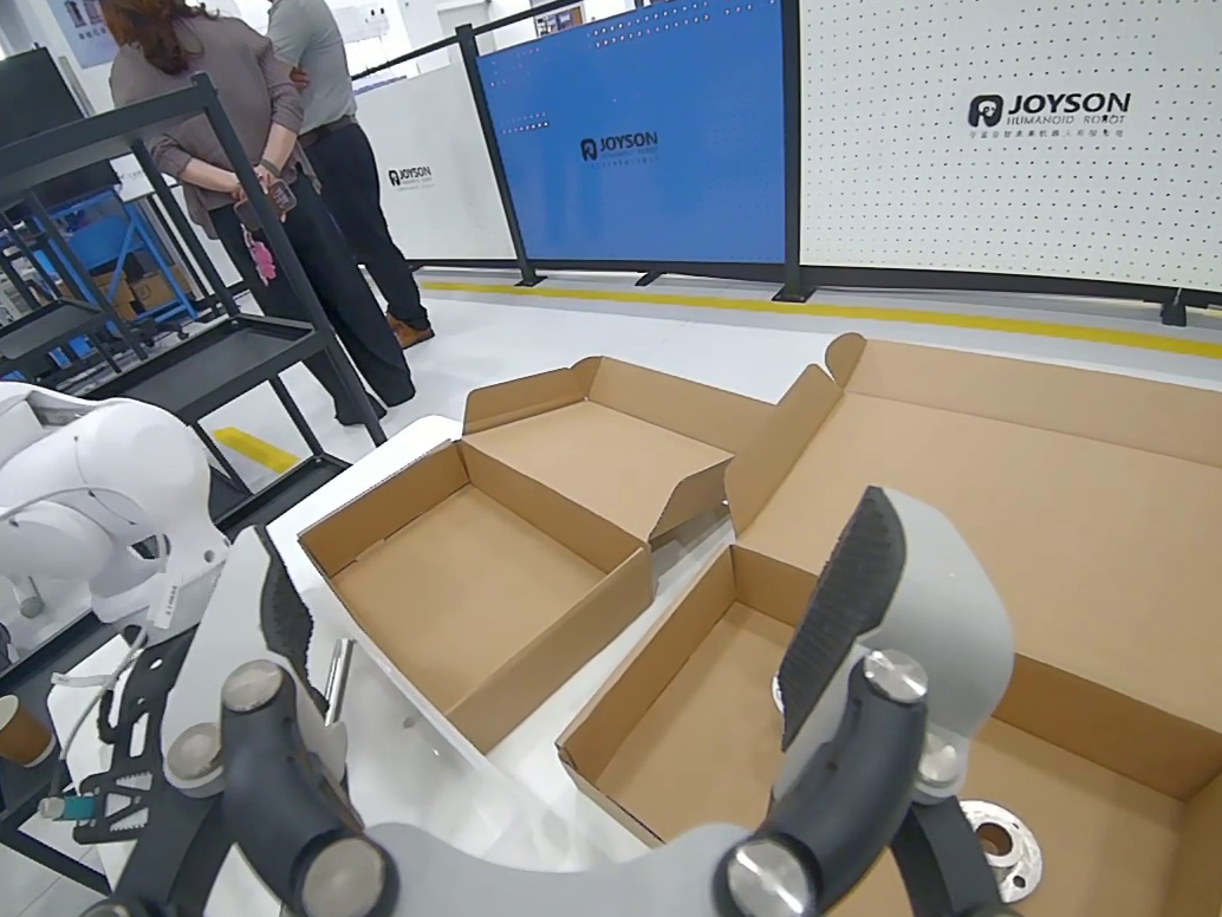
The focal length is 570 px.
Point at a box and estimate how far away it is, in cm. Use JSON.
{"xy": [481, 579], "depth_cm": 56.1}
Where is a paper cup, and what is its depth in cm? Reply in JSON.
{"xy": [8, 730], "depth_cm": 66.1}
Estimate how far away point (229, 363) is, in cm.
78.0
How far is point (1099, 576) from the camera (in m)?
0.339
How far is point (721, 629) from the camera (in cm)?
45.4
